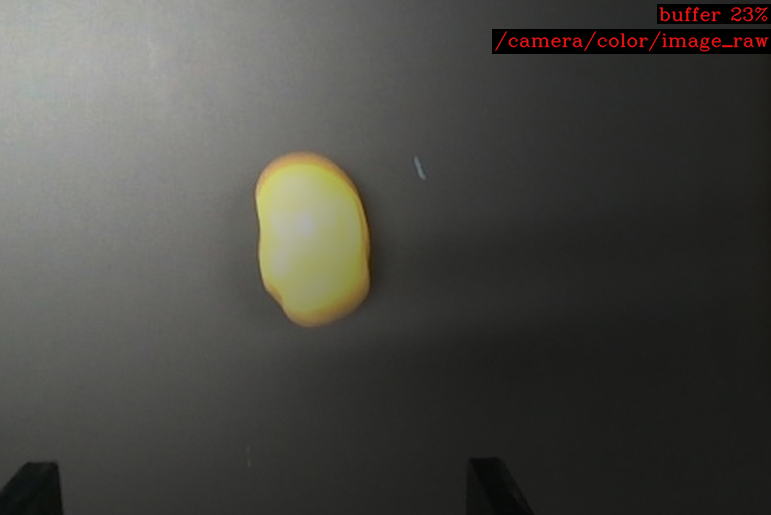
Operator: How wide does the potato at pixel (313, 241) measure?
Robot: About 6.5 centimeters, judging by the image.
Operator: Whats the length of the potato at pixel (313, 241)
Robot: My estimate is 10.3 centimeters.
